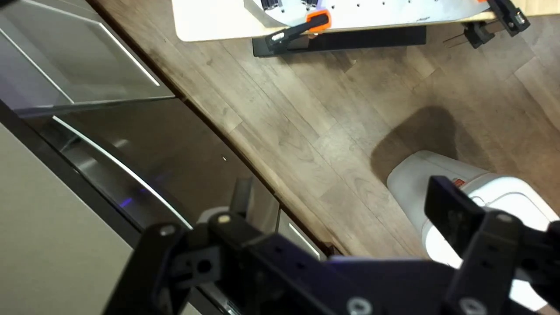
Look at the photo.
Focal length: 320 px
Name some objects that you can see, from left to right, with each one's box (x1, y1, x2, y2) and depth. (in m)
gray cabinet: [0, 0, 173, 108]; 0.832 m
stainless steel dishwasher: [30, 99, 326, 259]; 0.794 m
orange and black clamp: [265, 10, 331, 51]; 0.481 m
white trash can: [387, 150, 559, 311]; 1.192 m
orange and black clamp: [463, 0, 531, 49]; 0.469 m

